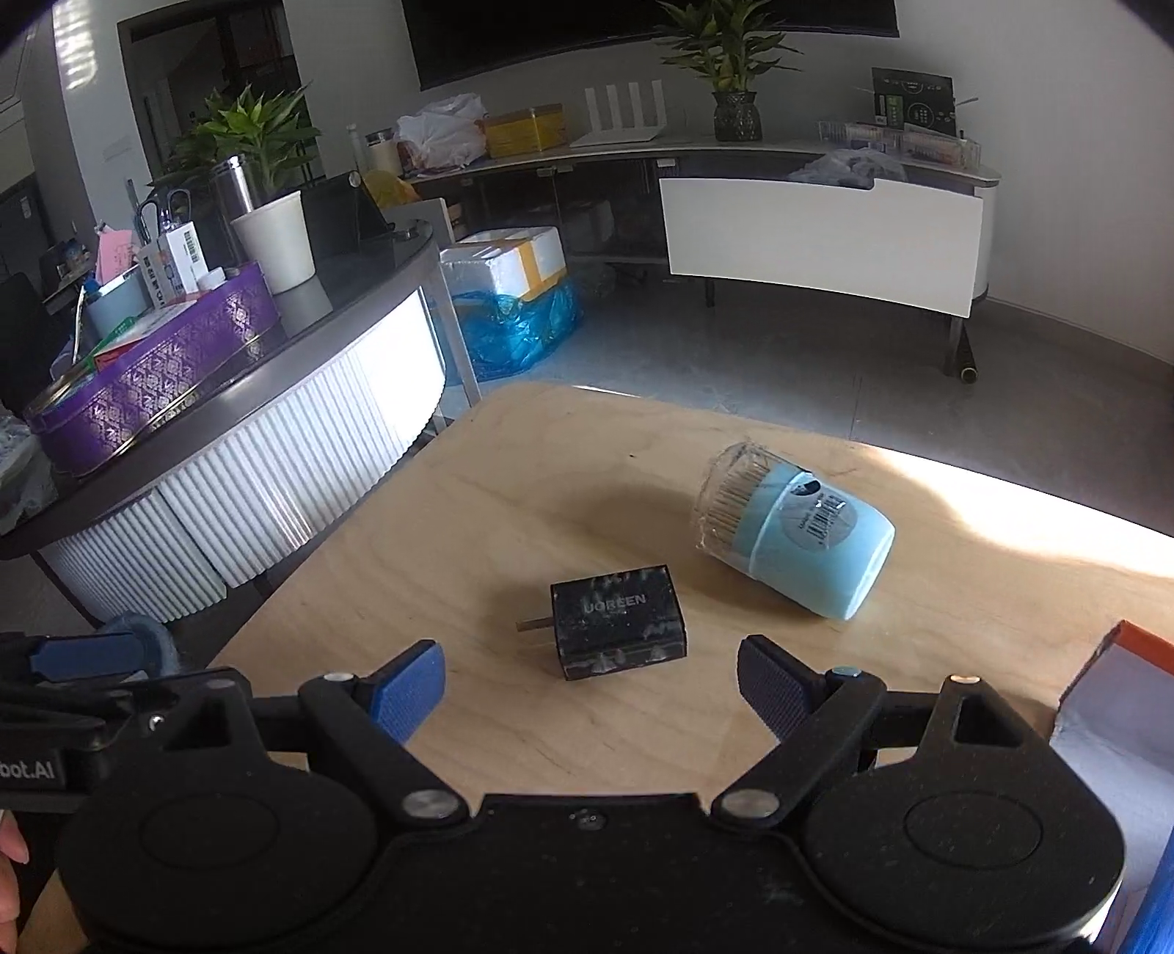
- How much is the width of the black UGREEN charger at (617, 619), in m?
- Approx. 0.043 meters.
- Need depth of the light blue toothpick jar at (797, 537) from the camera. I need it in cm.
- Approx. 16.9 centimeters.
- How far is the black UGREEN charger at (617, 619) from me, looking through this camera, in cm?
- Approx. 17.8 centimeters.
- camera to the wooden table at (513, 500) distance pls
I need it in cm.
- Approx. 26.4 centimeters.
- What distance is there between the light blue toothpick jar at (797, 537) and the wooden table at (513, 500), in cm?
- Approx. 14.1 centimeters.
